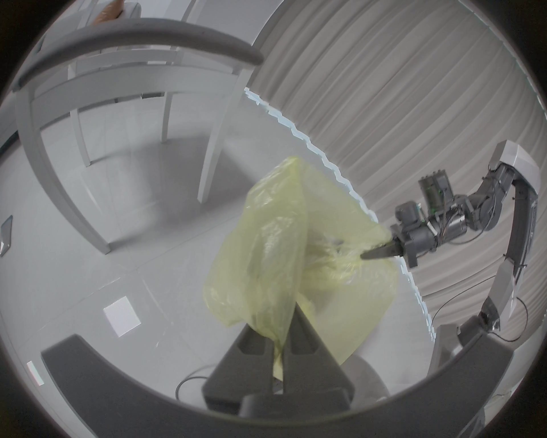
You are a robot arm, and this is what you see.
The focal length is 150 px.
How far does the spot at pixel x=248, y=176 lie from the point of view of this shot? [centimetres] Digits only.
66
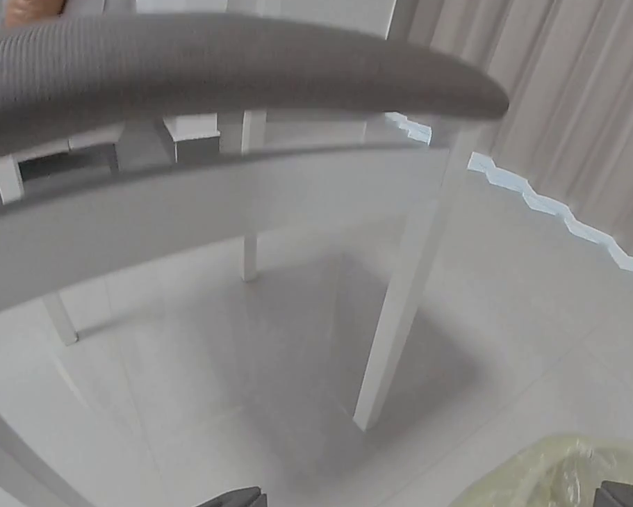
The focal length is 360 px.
How far does the spot at pixel x=306, y=190 lie from the point of view of this shot? [centimetres] Digits only.
20
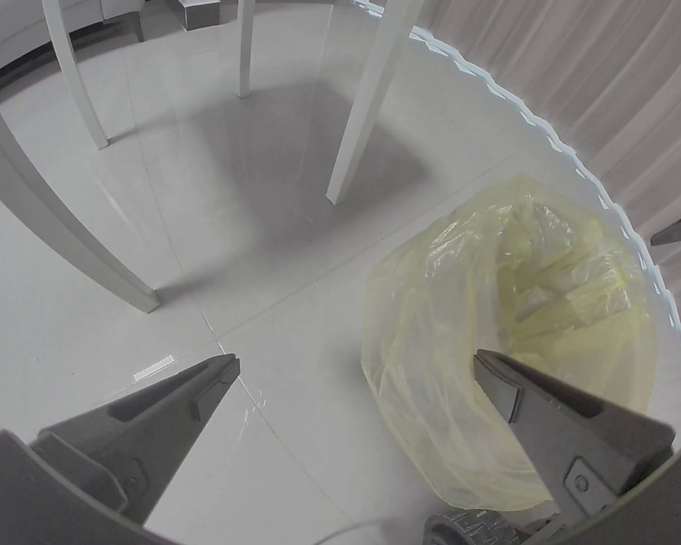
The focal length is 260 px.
How far does the spot at pixel x=176, y=292 lie from the point of view of this shot? [centimetres] Digits only.
32
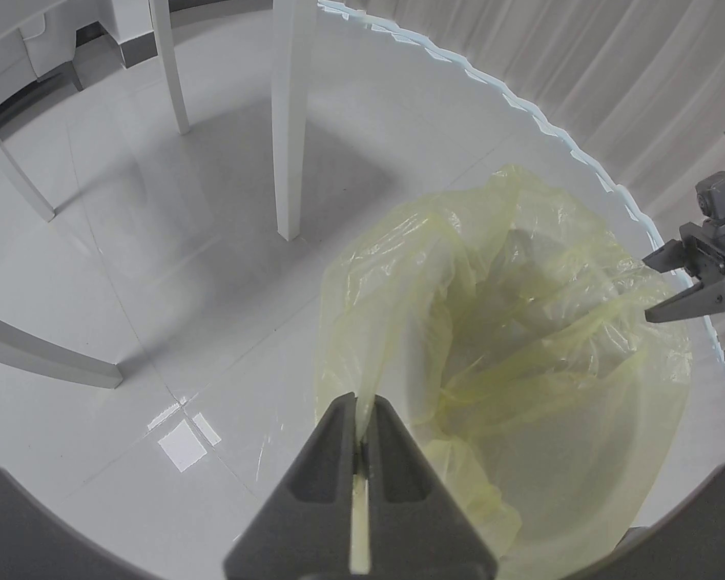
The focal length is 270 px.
How far does the spot at pixel x=268, y=30 lie from the point of view of this shot? [centimetres] Digits only.
75
